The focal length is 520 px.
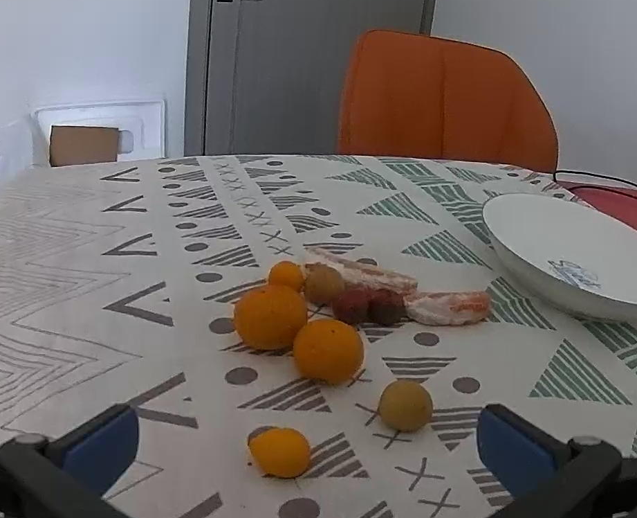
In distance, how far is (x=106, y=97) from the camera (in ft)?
5.196

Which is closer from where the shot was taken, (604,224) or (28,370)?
(28,370)

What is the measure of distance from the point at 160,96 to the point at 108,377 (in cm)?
157.2

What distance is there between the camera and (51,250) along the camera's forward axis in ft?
1.225

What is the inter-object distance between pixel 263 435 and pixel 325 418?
0.147ft

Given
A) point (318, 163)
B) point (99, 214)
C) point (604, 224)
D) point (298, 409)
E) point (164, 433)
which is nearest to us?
point (164, 433)

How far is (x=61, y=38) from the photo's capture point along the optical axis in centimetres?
143.5

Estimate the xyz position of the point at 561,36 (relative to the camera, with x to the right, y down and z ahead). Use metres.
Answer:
(0.651, -0.605, 1.183)

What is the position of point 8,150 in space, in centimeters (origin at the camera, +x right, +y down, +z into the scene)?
(-96.4, -35.1, 137.5)

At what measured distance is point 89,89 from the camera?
155.2 cm

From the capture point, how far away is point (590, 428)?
26.6 cm

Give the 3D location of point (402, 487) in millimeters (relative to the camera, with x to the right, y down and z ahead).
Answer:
(40, 107, 224)

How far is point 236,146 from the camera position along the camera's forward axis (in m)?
1.801

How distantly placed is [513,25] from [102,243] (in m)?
1.411

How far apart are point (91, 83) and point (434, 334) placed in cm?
160.4

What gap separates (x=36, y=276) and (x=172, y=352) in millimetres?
137

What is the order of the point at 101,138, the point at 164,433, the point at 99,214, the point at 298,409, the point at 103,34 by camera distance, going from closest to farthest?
the point at 164,433, the point at 298,409, the point at 99,214, the point at 103,34, the point at 101,138

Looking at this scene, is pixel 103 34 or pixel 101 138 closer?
pixel 103 34

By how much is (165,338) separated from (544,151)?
87.4cm

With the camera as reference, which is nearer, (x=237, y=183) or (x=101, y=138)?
(x=237, y=183)

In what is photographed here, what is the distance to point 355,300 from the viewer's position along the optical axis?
0.330 metres

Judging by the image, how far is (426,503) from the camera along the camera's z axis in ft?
0.706

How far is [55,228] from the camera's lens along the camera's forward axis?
0.406 meters
